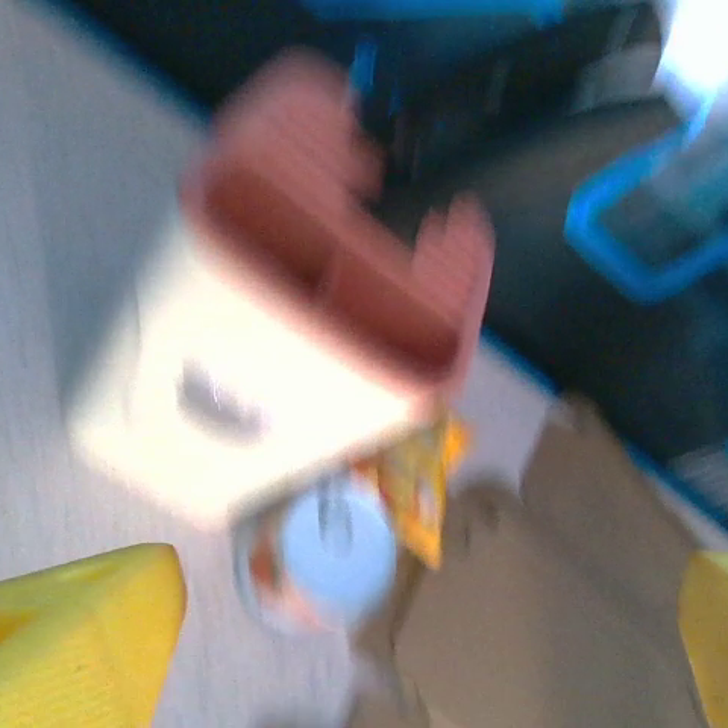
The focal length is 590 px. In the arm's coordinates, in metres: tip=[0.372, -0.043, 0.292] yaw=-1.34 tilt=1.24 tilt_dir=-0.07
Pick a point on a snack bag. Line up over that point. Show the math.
Snack bag: at (410, 470)
Going straight down, the gripper lands at: (29, 723)
Gap right in the image ~ 0.176 m
Gap up in the image ~ 0.167 m
Image right, in the arm's axes = (cos(yaw), sin(yaw)) = (cos(-1.34), sin(-1.34)) = (0.229, -0.973)
Image up, in the arm's axes = (-sin(yaw), cos(yaw)) = (0.973, 0.229)
Move = gap right * image right + gap up * image up = 0.176 * (0.229, -0.973) + 0.167 * (0.973, 0.229) = (0.203, -0.133) m
Target = tip + move = (0.372, -0.043) + (0.203, -0.133) = (0.575, -0.176) m
Distance to move = sqrt(0.203**2 + (-0.133)**2) = 0.243 m
Already lined up (within 0.02 m)? 0.243 >= 0.02, so no
